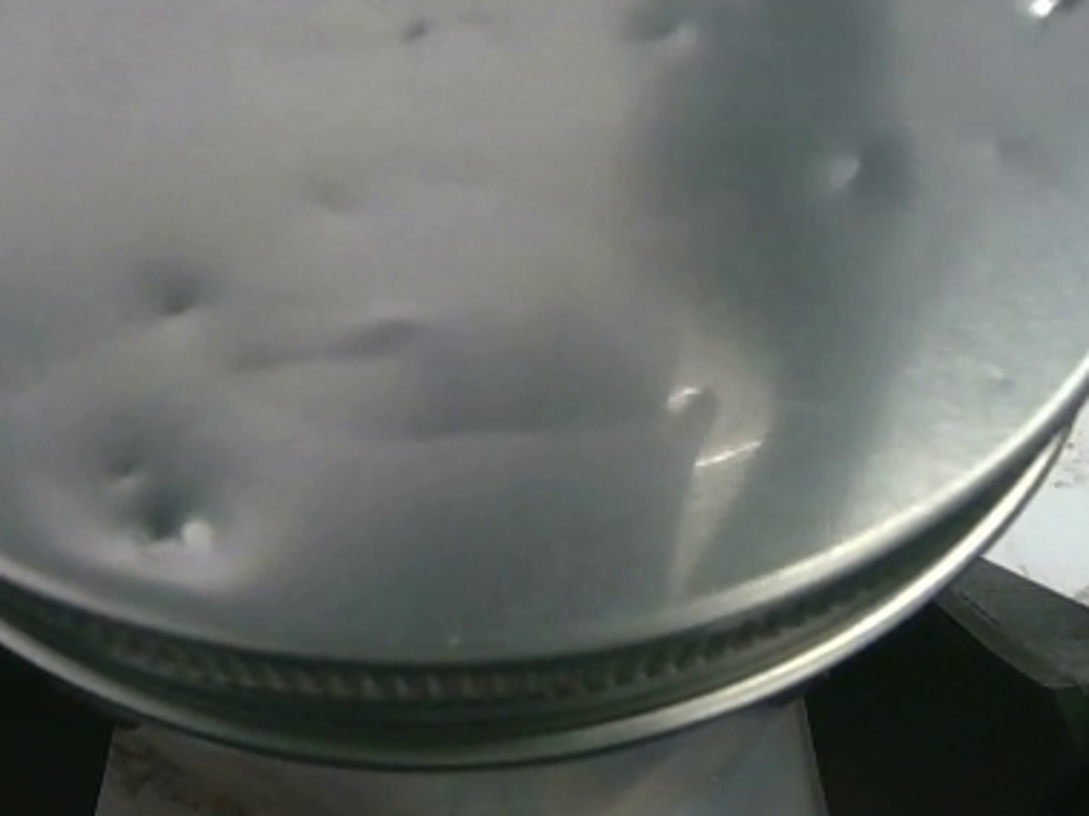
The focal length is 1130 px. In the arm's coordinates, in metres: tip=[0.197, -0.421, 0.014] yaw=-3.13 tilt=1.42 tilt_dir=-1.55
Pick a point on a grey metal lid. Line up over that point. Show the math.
Grey metal lid: pixel (351, 162)
Spot straight below the gripper: (466, 495)
Offset right in the picture ≈ 0.000 m
Offset up in the picture ≈ -0.021 m (measured parallel to the ground, though from here the point appears above the landing spot)
Picture right, in the arm's axes = (cos(yaw), sin(yaw)) = (cos(-3.13), sin(-3.13)) = (-1.000, -0.012)
Picture up, in the arm's axes = (-sin(yaw), cos(yaw)) = (0.012, -1.000)
Move = offset right * picture right + offset up * picture up = 0.000 * (-1.000, -0.012) + (-0.021) * (0.012, -1.000) = (0.000, 0.021) m
Target = tip + move = (0.197, -0.421) + (0.000, 0.021) = (0.197, -0.400) m
Distance to move = sqrt(0.000^2 + 0.021^2) = 0.021 m
Already lined up (within 0.02 m)? 0.021 >= 0.02, so no
